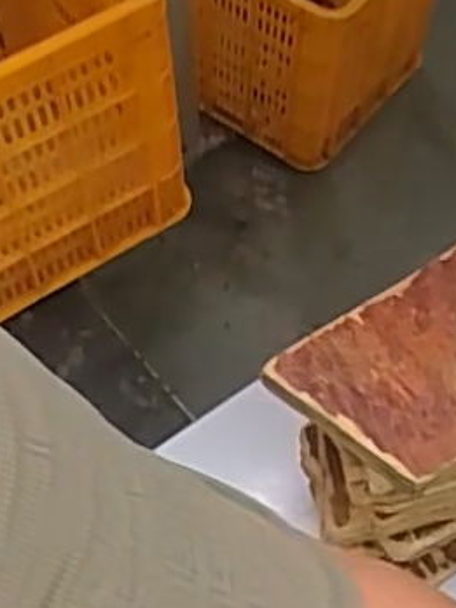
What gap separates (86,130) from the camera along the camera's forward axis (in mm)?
1290

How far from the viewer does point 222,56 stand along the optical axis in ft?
6.87

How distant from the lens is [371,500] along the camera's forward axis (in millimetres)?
553

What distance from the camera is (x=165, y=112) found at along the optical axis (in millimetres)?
1376

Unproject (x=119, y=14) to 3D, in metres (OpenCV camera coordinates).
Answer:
(-0.123, -0.331, 1.189)

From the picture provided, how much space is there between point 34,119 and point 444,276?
75.3 cm

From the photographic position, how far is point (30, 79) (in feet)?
3.85

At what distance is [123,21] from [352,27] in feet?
2.75

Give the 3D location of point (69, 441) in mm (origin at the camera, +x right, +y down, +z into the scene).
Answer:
(-40, 35, 258)

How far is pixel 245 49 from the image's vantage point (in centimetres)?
202.6

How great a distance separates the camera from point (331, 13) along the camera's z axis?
181.0 centimetres

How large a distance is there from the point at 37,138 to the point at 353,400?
0.80 m

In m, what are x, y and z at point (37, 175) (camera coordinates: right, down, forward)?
(-0.239, -0.161, 1.300)

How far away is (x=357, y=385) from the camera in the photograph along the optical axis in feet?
1.83

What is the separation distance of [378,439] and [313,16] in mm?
1449

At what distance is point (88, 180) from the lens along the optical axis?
1358 mm

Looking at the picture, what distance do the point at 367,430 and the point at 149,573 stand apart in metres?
0.29

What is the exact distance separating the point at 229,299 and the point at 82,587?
66.66 inches
